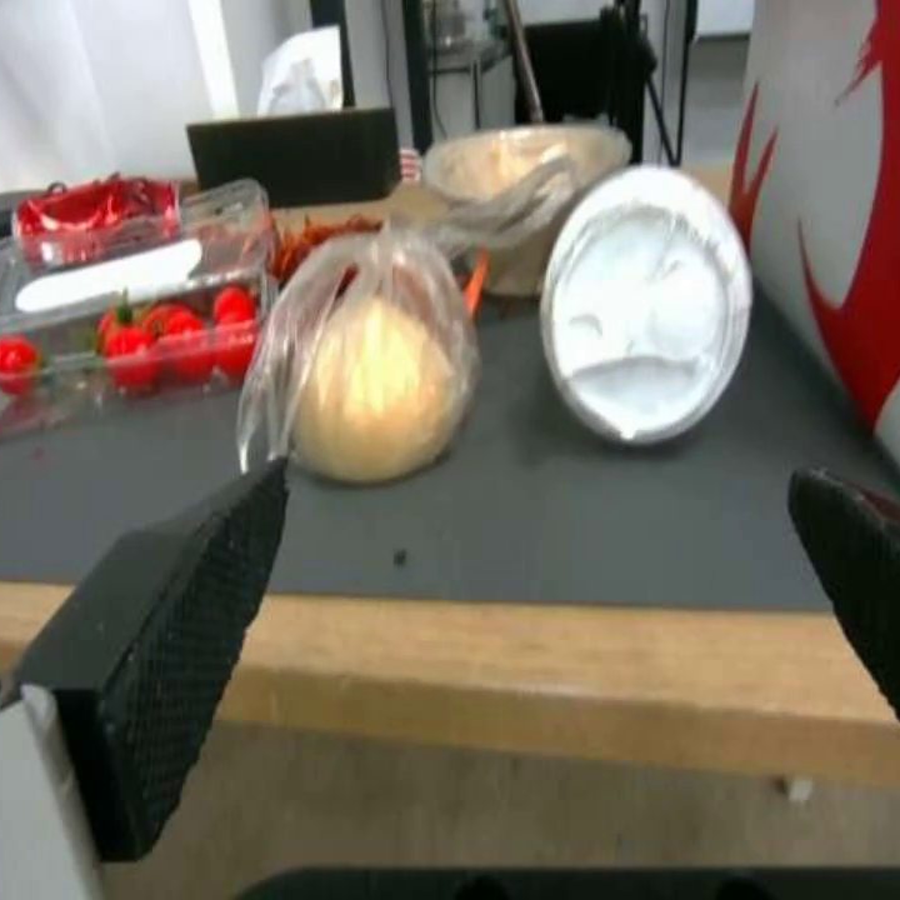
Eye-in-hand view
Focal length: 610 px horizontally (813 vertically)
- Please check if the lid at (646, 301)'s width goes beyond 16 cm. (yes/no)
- no
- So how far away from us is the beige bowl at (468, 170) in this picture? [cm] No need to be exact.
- 49 cm
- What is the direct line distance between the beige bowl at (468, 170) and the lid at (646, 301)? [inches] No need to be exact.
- 11 in
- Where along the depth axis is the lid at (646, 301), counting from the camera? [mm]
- 248 mm
